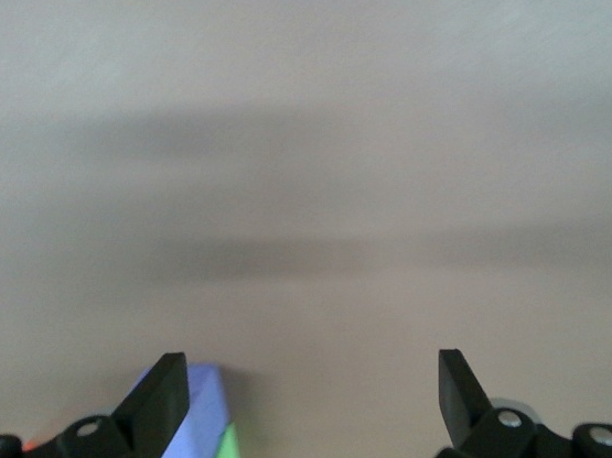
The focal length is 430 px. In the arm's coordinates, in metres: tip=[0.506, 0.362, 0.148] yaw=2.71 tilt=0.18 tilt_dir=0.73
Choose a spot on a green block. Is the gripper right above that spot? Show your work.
Green block: at (228, 446)
Where the gripper would land: (341, 226)
Offset right in the picture ≈ -0.096 m
Offset up in the picture ≈ -0.192 m
Picture right, in the arm's axes = (cos(yaw), sin(yaw)) = (cos(2.71), sin(2.71)) = (-0.908, 0.418)
Picture up, in the arm's axes = (-sin(yaw), cos(yaw)) = (-0.418, -0.908)
Move = offset right · picture right + offset up · picture up = -0.096 · (-0.908, 0.418) + (-0.192) · (-0.418, -0.908) = (0.167, 0.134) m
Target = tip + move = (0.506, 0.362) + (0.167, 0.134) = (0.673, 0.496) m
Distance to move = √(0.167² + 0.134²) = 0.214 m
Lined up (within 0.02 m)? 0.214 ≥ 0.02, so no
